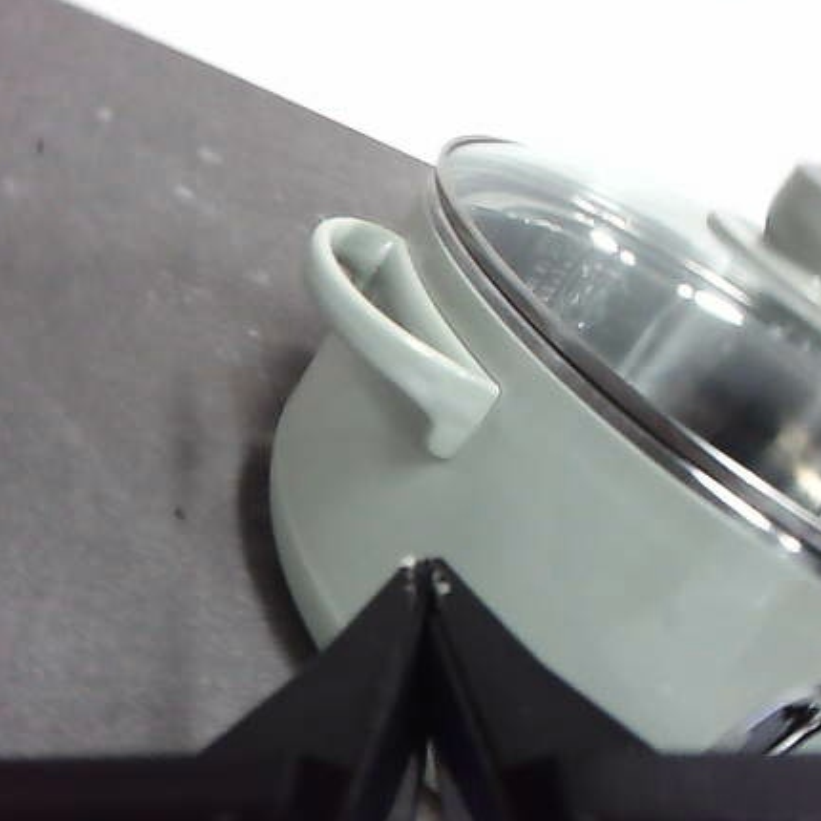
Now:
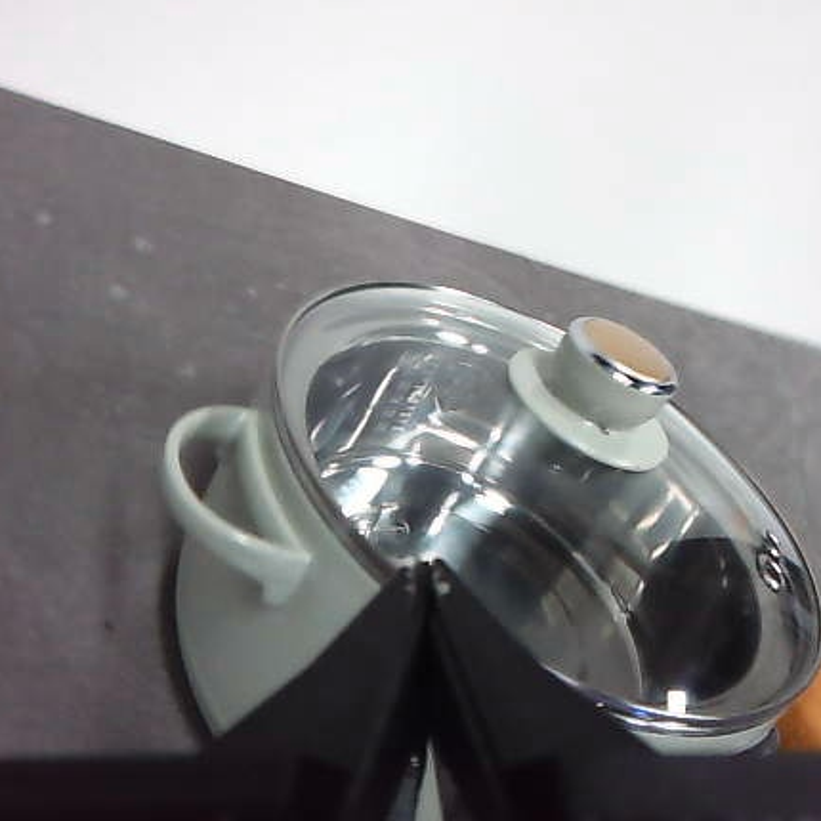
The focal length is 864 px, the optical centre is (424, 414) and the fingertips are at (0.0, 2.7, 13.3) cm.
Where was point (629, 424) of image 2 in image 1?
out of view
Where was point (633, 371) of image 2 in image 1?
out of view
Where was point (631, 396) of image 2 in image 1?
out of view
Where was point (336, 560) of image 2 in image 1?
[538, 389]
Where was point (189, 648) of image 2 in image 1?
[292, 533]
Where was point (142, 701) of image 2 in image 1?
[218, 602]
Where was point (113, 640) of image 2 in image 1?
[185, 530]
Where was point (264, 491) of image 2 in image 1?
[429, 311]
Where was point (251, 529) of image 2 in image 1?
[422, 341]
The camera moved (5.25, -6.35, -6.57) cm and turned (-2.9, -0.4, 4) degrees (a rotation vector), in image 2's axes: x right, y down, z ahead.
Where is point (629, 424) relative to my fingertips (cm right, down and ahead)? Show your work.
In image 1: out of view, so can't triangulate
Depth ≈ 31.1 cm
Right of the camera = (x - centre x) × depth / focal length = (629 - 424) × 31.1 / 864 = 7.4 cm
Down from the camera = (y - centre y) × depth / focal length = (424 - 414) × 31.1 / 864 = 0.4 cm
Offset = (right, down, depth) - fingertips = (7.4, 0.4, 31.1) - (0.0, 2.7, 13.3) = (7.4, -2.3, 17.8) cm
Would closing now pinch that exact spot? no
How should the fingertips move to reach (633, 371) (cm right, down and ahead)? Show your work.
In image 1: out of view, so can't triangulate
Depth ≈ 30.8 cm
Right of the camera = (x - centre x) × depth / focal length = (633 - 424) × 30.8 / 864 = 7.5 cm
Down from the camera = (y - centre y) × depth / focal length = (371 - 414) × 30.8 / 864 = -1.5 cm
Offset = (right, down, depth) - fingertips = (7.5, -1.5, 30.8) - (0.0, 2.7, 13.3) = (7.5, -4.2, 17.5) cm
Would closing now pinch that exact spot? no
